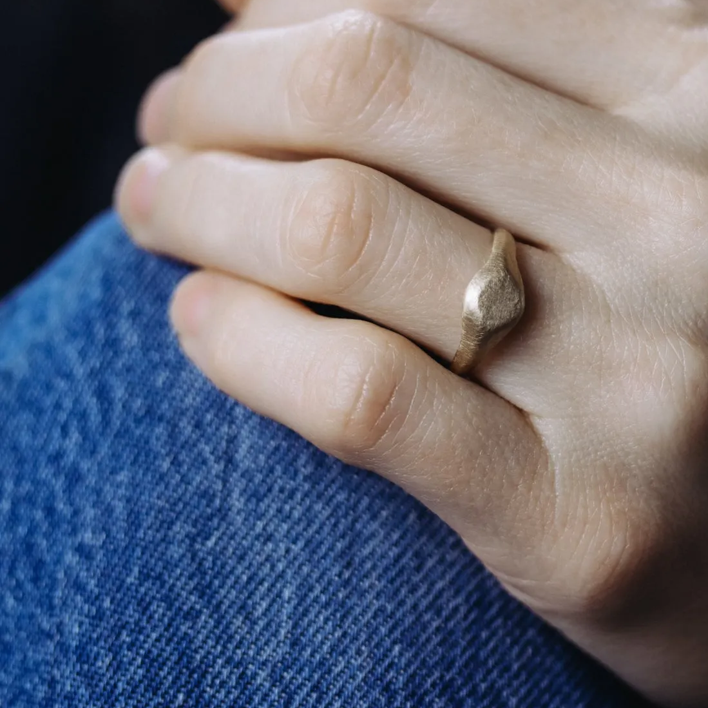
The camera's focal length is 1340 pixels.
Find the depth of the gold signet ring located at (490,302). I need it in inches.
I'd estimate 6.9 inches.
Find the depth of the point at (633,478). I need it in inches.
I'd estimate 7.1 inches.
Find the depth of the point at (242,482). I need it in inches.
I'd estimate 7.5 inches.
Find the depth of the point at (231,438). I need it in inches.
I'd estimate 7.6 inches.
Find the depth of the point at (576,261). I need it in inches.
I'd estimate 7.3 inches.
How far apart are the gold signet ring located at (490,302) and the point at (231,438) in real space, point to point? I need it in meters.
It comes to 0.045 meters.
